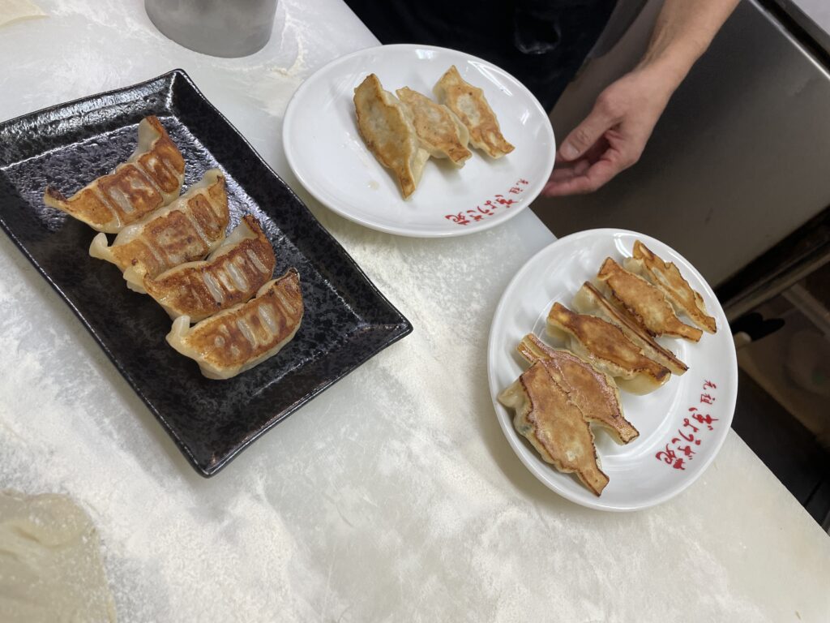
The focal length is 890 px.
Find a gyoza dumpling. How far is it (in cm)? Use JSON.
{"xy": [213, 276], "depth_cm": 55.3}
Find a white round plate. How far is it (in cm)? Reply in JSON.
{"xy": [649, 411], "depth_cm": 60.8}
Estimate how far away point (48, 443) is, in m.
0.497
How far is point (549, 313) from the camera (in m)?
0.615
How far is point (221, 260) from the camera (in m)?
0.558
